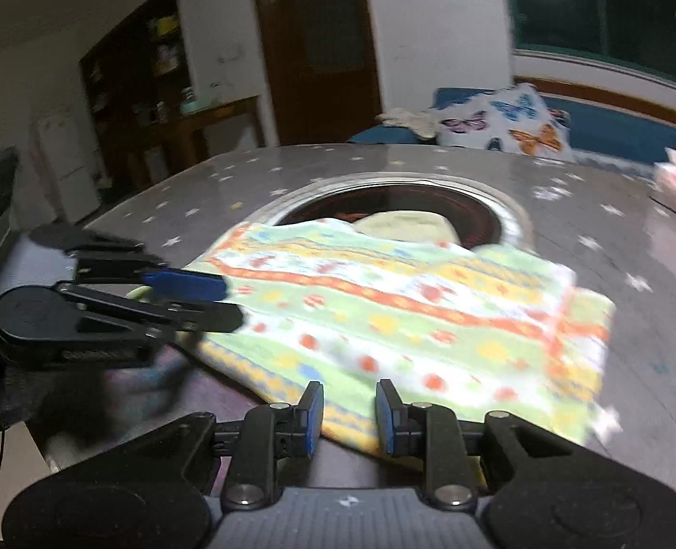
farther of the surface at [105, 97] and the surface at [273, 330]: the surface at [105, 97]
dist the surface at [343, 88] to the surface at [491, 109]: 3.9 ft
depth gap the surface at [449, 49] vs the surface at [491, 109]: 0.8 ft
